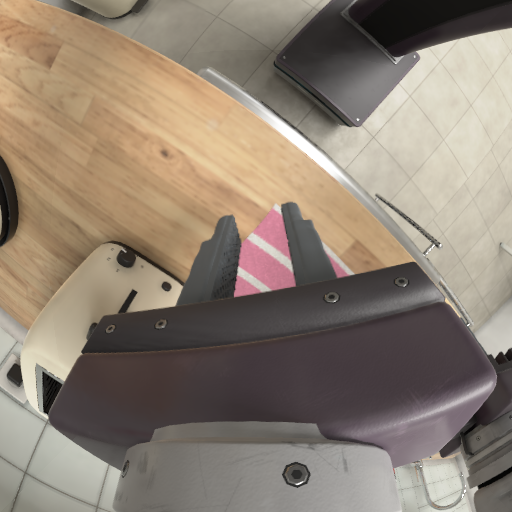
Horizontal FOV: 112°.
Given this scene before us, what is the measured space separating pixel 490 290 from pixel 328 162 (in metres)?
2.16

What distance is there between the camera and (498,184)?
3.600ft

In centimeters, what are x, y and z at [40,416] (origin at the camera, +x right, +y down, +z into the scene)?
(-43.1, 32.1, 32.8)

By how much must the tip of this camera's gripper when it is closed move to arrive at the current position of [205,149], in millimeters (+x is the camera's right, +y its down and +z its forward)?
(-58, -93, 80)

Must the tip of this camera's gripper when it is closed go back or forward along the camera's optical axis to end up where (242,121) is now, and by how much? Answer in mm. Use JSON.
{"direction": "forward", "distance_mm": 65}

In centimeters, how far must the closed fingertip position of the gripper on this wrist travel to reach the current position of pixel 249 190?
11.5

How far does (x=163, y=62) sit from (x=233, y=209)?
0.618 ft

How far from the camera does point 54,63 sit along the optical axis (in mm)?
196

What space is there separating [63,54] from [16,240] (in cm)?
31.1

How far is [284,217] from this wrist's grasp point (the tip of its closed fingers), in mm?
34

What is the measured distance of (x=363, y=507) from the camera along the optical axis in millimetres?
24

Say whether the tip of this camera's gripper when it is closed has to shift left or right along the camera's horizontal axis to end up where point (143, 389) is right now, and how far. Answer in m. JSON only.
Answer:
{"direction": "left", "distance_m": 0.030}

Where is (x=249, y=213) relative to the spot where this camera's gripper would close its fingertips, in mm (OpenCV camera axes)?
(-11, -27, 116)

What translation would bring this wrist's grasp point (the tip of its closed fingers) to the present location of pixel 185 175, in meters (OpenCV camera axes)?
(-0.082, -0.068, 0.094)

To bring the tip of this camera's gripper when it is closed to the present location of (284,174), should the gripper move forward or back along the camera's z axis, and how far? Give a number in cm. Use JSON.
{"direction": "forward", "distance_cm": 9.3}

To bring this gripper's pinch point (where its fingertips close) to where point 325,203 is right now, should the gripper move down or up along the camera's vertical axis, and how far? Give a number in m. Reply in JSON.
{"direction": "up", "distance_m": 0.038}

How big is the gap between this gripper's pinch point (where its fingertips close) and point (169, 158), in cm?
15.7

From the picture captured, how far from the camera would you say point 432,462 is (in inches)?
39.73

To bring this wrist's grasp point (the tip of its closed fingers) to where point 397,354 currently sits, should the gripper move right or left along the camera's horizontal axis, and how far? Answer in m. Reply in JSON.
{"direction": "right", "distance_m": 0.026}

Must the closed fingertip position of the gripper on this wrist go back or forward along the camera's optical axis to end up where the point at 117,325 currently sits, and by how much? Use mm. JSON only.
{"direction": "back", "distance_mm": 106}
